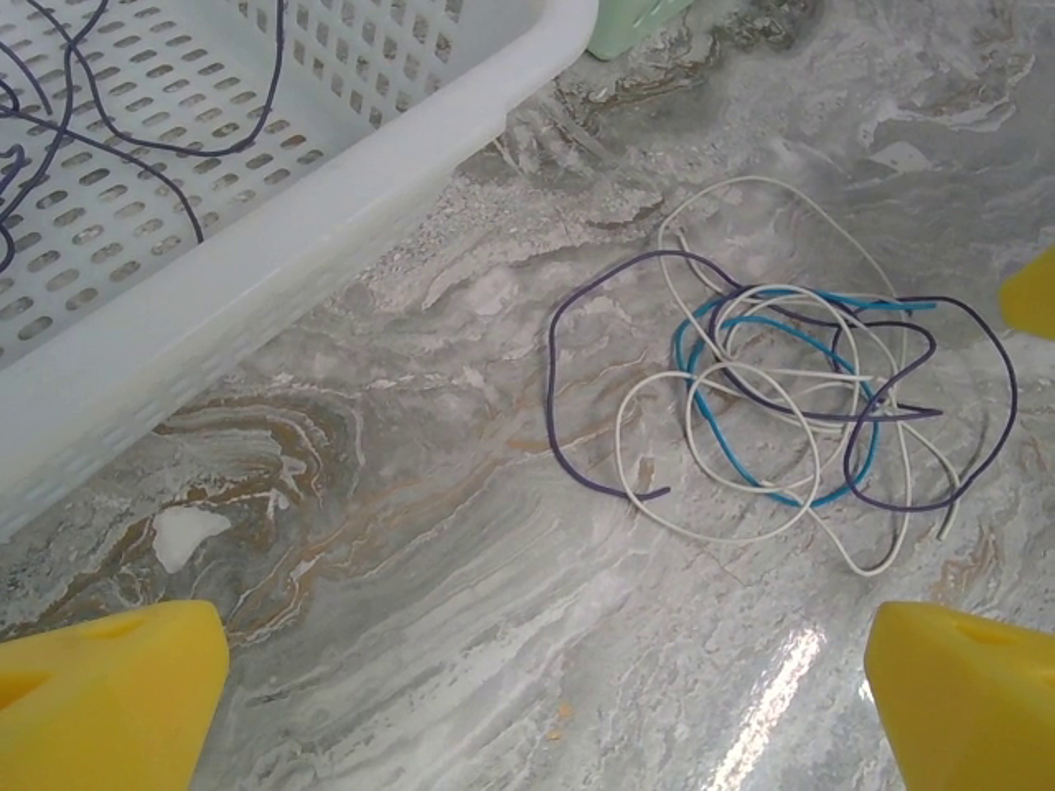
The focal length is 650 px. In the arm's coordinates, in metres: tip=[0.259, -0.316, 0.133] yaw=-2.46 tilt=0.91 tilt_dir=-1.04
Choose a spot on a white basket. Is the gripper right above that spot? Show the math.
White basket: pixel (122, 317)
Where the gripper would land: (470, 673)
Offset right in the picture: about -0.071 m
Offset up in the picture: about 0.050 m
Picture right, in the arm's axes = (cos(yaw), sin(yaw)) = (cos(-2.46), sin(-2.46)) = (-0.777, -0.630)
Picture up, in the arm's axes = (-sin(yaw), cos(yaw)) = (0.630, -0.777)
Move = offset right * picture right + offset up * picture up = -0.071 * (-0.777, -0.630) + 0.050 * (0.630, -0.777) = (0.087, 0.006) m
Goal = tip + move = (0.259, -0.316) + (0.087, 0.006) = (0.346, -0.310) m
Length of the move = sqrt(0.087^2 + 0.006^2) = 0.087 m
Lined up (within 0.02 m)? 0.087 >= 0.02, so no
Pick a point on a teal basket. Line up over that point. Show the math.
Teal basket: pixel (614, 33)
Where the gripper would land: (470, 673)
Offset right in the picture: about 0.050 m
Offset up in the picture: about 0.268 m
Picture right, in the arm's axes = (cos(yaw), sin(yaw)) = (cos(-2.46), sin(-2.46)) = (-0.777, -0.630)
Picture up, in the arm's axes = (-sin(yaw), cos(yaw)) = (0.630, -0.777)
Move = offset right * picture right + offset up * picture up = 0.050 * (-0.777, -0.630) + 0.268 * (0.630, -0.777) = (0.130, -0.240) m
Goal = tip + move = (0.259, -0.316) + (0.130, -0.240) = (0.389, -0.556) m
Length of the move = sqrt(0.130^2 + (-0.240)^2) = 0.273 m
Lined up to begin with (within 0.02 m)? 0.273 >= 0.02, so no
